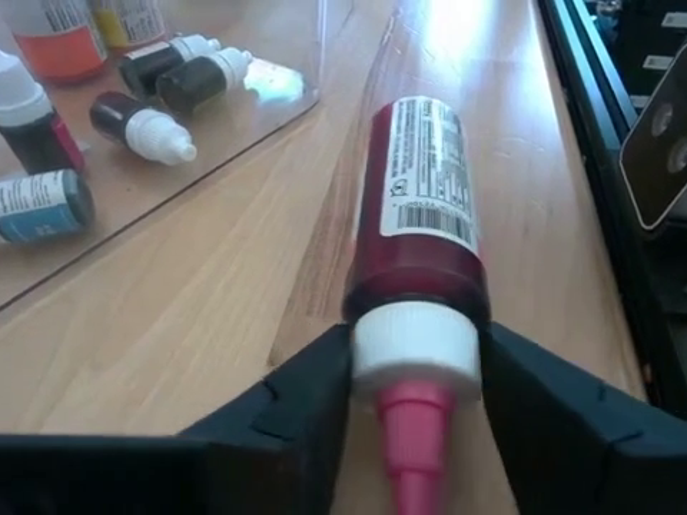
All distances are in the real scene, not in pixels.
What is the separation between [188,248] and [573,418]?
0.129 m

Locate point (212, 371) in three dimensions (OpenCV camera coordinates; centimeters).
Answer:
(-3.5, 3.0, 12.4)

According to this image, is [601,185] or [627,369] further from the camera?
[601,185]

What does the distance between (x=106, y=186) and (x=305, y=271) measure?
0.090 metres

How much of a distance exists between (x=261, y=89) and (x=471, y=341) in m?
0.188

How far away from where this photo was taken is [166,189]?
0.179m

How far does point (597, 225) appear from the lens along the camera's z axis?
16.3cm

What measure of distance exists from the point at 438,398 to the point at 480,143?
0.144 metres

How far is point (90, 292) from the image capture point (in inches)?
5.67

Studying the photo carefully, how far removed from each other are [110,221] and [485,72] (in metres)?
0.202

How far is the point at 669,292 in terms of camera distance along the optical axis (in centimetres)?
12.8

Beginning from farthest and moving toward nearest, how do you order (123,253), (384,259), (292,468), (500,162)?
(500,162), (123,253), (384,259), (292,468)

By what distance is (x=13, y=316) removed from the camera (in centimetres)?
13.8

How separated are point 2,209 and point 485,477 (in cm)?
15.3

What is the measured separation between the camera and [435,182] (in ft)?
0.393

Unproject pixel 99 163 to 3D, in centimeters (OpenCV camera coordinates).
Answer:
(-9.8, -3.8, 19.0)

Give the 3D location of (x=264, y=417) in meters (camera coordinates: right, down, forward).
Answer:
(-0.011, 0.022, 0.064)

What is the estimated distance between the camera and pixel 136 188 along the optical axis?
179mm

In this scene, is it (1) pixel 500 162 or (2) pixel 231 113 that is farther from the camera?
(2) pixel 231 113

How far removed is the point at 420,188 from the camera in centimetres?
11.7

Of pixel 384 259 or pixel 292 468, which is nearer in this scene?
pixel 292 468

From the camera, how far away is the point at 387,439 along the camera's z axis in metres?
0.083

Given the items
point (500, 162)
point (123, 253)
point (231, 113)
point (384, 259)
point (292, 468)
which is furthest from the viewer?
point (231, 113)
